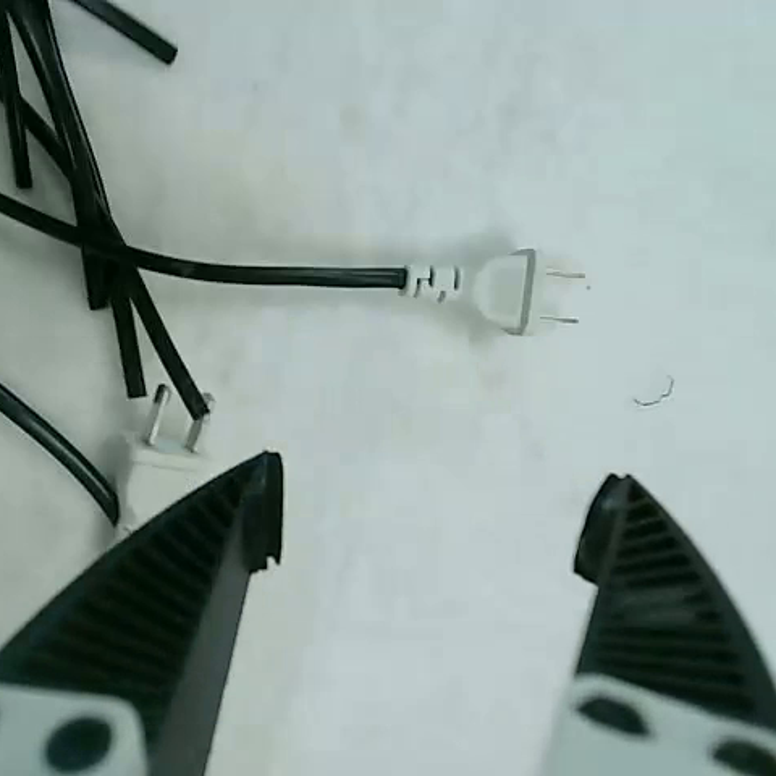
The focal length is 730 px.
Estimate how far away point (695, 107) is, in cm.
21.2
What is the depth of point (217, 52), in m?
0.184
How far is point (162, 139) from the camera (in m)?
0.183
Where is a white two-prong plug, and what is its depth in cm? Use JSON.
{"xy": [501, 286], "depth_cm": 20.5}
